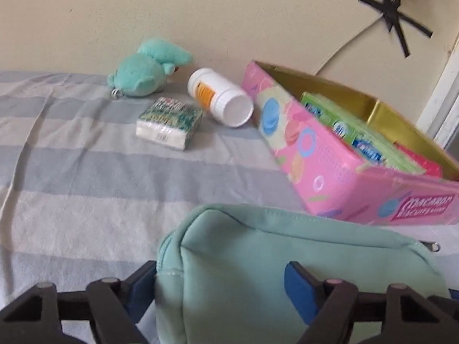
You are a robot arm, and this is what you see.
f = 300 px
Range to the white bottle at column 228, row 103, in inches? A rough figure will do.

13 inches.

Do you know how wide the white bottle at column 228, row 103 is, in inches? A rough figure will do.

2 inches.

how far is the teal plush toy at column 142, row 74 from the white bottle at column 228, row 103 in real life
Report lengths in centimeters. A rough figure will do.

12 centimeters.

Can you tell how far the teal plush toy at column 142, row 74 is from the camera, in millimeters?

345 millimeters.

